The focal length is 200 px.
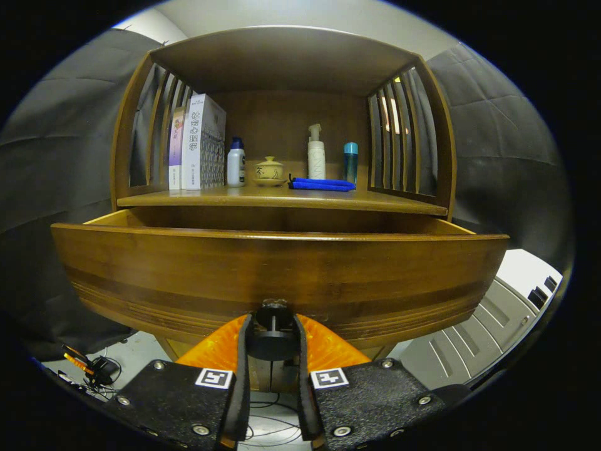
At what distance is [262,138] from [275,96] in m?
0.170

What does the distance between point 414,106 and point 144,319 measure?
1.974 feet

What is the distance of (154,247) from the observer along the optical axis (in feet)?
0.439

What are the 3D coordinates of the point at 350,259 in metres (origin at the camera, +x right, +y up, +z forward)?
(0.039, -0.029, 0.153)

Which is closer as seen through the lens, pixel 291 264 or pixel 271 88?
pixel 291 264

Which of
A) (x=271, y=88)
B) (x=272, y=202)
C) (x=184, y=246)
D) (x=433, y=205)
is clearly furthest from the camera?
(x=271, y=88)

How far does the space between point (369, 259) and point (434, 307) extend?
0.125 metres

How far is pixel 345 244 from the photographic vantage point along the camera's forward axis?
0.488 ft

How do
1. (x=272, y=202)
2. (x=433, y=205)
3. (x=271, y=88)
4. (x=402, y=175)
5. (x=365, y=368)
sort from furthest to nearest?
(x=271, y=88), (x=402, y=175), (x=433, y=205), (x=272, y=202), (x=365, y=368)

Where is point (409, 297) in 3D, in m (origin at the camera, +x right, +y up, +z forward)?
(0.110, -0.078, 0.169)

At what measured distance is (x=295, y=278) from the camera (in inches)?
5.98

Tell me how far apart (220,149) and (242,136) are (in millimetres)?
108

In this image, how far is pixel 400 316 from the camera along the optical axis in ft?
0.570

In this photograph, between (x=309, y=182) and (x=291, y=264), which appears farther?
(x=309, y=182)

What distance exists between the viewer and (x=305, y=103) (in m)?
0.523

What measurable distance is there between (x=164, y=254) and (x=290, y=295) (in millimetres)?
110

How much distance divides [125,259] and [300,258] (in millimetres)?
157

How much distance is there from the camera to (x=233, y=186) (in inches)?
17.44

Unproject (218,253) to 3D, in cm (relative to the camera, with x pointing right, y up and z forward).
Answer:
(-6.0, -2.4, 14.2)

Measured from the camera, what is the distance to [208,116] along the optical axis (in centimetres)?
35.9

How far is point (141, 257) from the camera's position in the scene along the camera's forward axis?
0.134 m

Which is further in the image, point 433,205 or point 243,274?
point 433,205

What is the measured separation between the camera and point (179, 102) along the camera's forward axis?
352 millimetres
